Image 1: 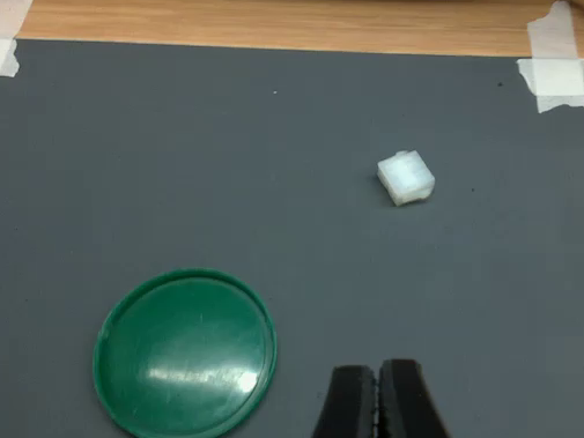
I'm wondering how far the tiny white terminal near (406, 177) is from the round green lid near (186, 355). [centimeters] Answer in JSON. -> {"estimate_cm": 14.8}
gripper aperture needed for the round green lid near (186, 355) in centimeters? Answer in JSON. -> {"estimate_cm": 8.6}
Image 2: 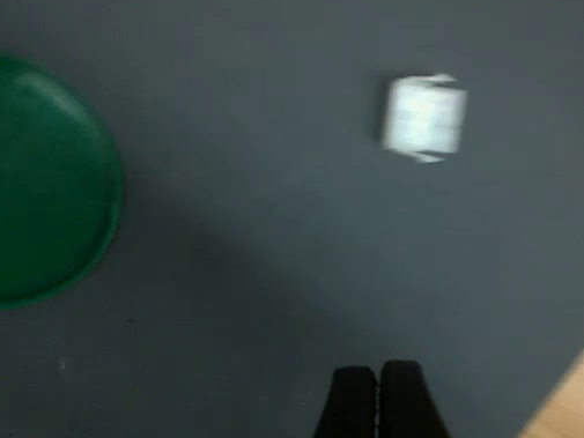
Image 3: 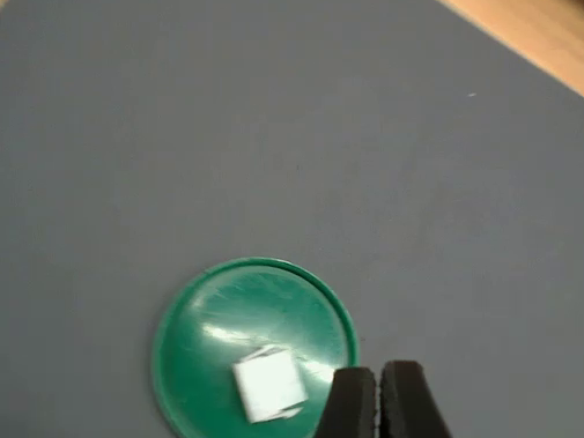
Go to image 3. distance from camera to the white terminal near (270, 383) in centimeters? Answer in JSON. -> {"estimate_cm": 29.4}
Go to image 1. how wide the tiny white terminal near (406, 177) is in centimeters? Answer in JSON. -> {"estimate_cm": 2.6}
